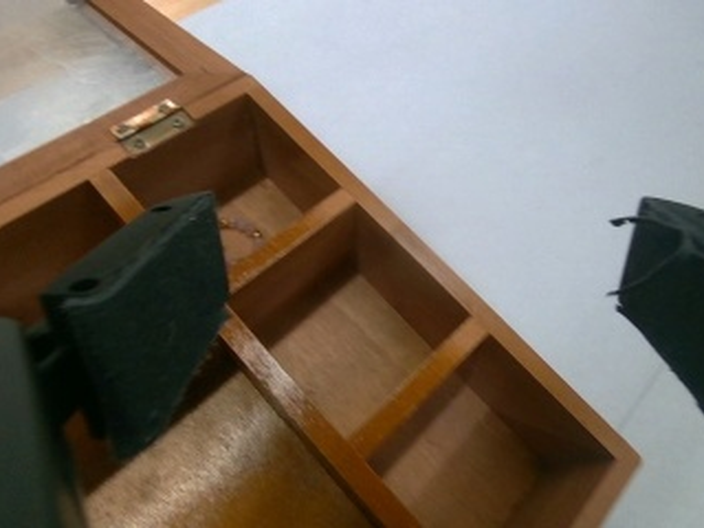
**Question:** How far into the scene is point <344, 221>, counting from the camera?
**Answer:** 17.3 centimetres

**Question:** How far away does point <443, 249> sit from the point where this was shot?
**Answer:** 22.1 centimetres

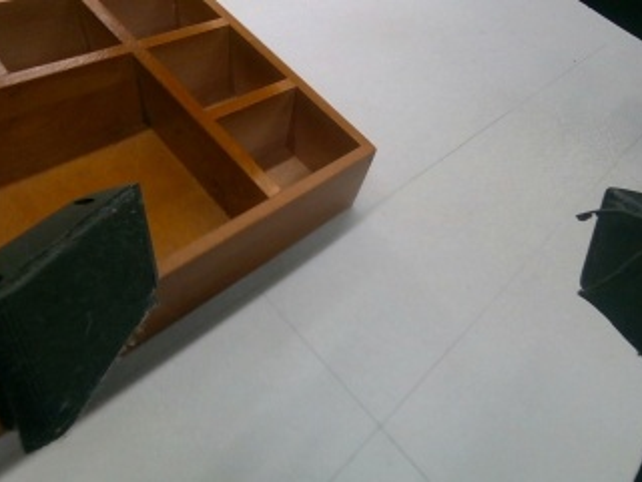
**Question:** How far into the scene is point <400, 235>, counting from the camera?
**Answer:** 26.8 centimetres

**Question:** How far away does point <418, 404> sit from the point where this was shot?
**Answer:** 21.2 centimetres

